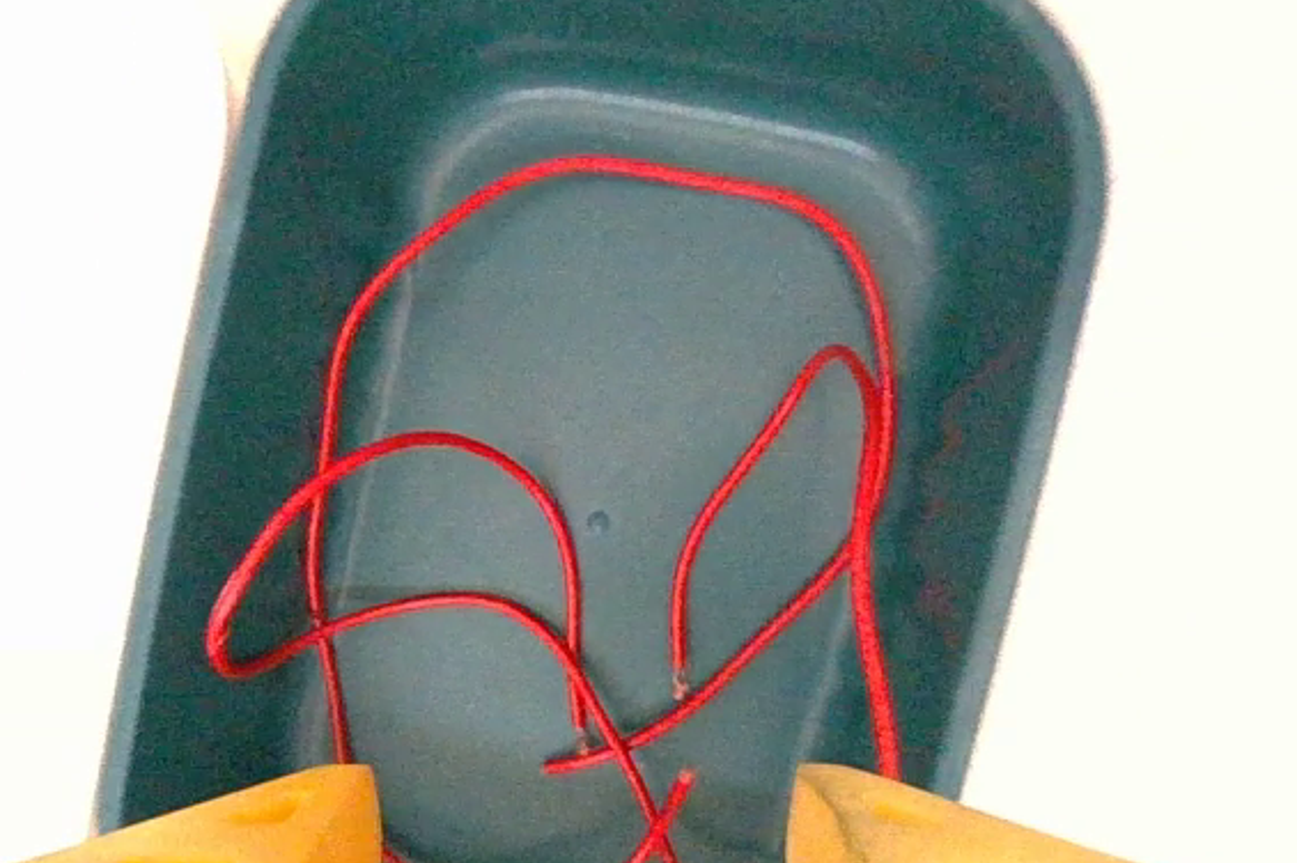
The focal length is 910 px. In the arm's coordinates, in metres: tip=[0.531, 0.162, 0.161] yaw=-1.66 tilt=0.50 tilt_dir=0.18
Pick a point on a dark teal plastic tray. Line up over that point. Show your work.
Dark teal plastic tray: pixel (609, 329)
Spot straight below the gripper: (660, 628)
Offset right in the picture ≈ -0.014 m
Offset up in the picture ≈ 0.076 m
Picture right, in the arm's axes = (cos(yaw), sin(yaw)) = (cos(-1.66), sin(-1.66)) = (-0.089, -0.996)
Picture up, in the arm's axes = (-sin(yaw), cos(yaw)) = (0.996, -0.089)
Move = offset right · picture right + offset up · picture up = -0.014 · (-0.089, -0.996) + 0.076 · (0.996, -0.089) = (0.077, 0.007) m
Goal = tip + move = (0.531, 0.162) + (0.077, 0.007) = (0.608, 0.169) m
Distance to move = √(0.077² + 0.007²) = 0.077 m
Lined up before the move (within 0.02 m)? 0.077 ≥ 0.02, so no
